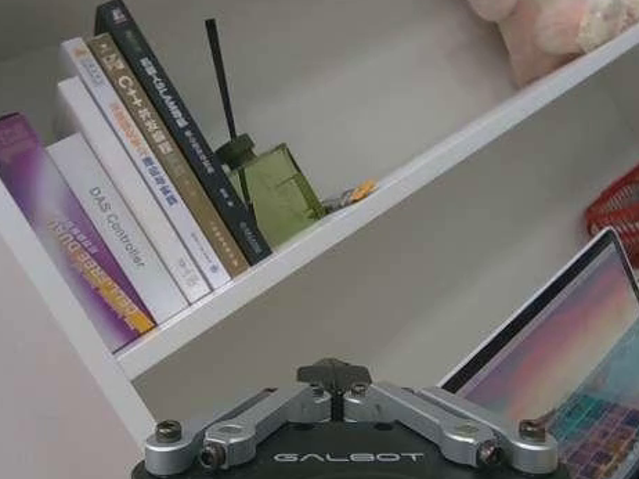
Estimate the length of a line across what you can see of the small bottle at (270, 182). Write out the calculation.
True size ≈ 6.0 cm
Opposite edges: (249, 196), (298, 166)
Apparent size = √((298 - 249)² + (196 - 166)²) = 57 px
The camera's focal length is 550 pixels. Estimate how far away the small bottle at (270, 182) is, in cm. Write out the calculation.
Depth = focal length · true size / apparent size = 550 · 6.0 / 57 = 57.9 cm
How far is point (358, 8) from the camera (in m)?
0.791
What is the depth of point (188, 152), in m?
0.471
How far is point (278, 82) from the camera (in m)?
0.725
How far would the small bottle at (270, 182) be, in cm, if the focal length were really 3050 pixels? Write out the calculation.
Depth = focal length · true size / apparent size = 3050 · 6.0 / 57 = 321.1 cm
